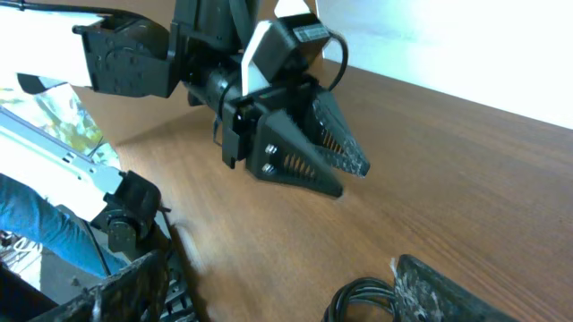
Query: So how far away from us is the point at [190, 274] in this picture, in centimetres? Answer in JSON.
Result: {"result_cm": 46.9}
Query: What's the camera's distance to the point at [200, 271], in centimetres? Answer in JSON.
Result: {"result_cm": 46.8}
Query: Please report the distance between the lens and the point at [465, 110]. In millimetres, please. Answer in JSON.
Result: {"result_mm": 679}
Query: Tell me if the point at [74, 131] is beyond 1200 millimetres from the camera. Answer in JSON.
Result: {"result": true}
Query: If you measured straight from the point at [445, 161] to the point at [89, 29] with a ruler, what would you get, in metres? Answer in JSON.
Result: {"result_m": 0.583}
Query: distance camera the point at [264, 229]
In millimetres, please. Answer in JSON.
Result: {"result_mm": 512}
